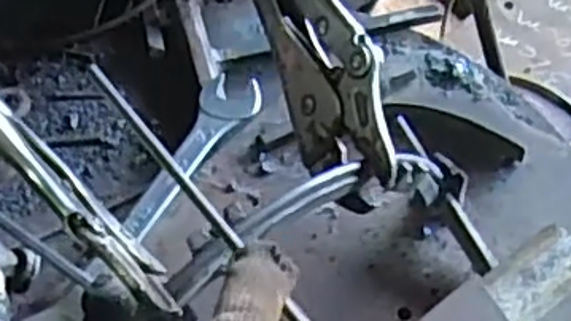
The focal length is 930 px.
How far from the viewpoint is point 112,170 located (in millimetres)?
576

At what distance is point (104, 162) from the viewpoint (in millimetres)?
579

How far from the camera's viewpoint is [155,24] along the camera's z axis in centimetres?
62.2

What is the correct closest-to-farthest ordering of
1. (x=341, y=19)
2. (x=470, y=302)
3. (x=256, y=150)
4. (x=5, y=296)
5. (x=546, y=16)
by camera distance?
1. (x=470, y=302)
2. (x=341, y=19)
3. (x=5, y=296)
4. (x=256, y=150)
5. (x=546, y=16)

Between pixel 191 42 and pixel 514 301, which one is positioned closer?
pixel 514 301

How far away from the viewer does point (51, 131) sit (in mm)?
589

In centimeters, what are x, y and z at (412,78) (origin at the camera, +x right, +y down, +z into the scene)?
(7.9, -5.1, 57.5)

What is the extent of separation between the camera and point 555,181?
0.533 m

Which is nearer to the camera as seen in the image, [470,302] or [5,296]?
[470,302]

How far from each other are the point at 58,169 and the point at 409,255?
208mm

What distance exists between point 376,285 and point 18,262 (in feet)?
0.652

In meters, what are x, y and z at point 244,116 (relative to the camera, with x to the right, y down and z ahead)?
(-0.025, -0.027, 0.568)

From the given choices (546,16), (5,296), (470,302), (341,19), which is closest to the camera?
(470,302)

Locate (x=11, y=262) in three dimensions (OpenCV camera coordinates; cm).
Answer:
(-15.1, 5.6, 51.9)

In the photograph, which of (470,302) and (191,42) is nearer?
(470,302)

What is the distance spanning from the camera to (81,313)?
50.2cm

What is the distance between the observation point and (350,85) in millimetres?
437

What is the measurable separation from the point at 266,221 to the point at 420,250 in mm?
147

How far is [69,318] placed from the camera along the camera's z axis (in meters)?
0.501

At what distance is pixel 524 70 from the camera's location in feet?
3.110

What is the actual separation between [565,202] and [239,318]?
266 millimetres

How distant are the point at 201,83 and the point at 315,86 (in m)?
0.151

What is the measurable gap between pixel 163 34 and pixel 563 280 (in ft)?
0.999
